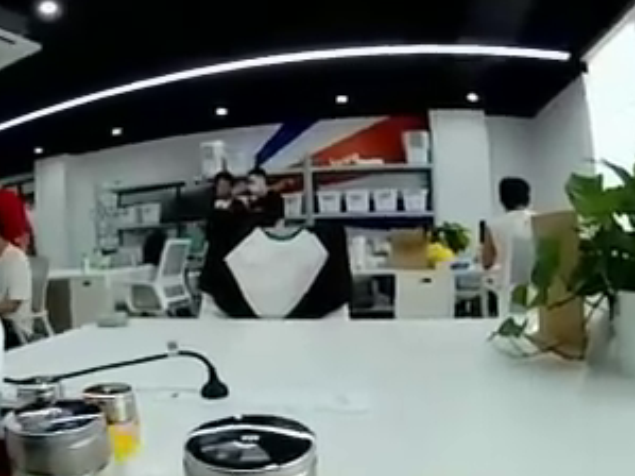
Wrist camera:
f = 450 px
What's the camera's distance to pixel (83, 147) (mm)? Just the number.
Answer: 5501
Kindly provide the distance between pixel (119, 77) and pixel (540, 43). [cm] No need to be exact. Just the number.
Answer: 408
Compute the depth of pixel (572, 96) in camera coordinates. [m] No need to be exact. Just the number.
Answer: 3.80
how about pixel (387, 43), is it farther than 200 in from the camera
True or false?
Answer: false
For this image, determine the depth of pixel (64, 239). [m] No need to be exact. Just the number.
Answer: 5.28
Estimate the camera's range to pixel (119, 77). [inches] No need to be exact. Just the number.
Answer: 157
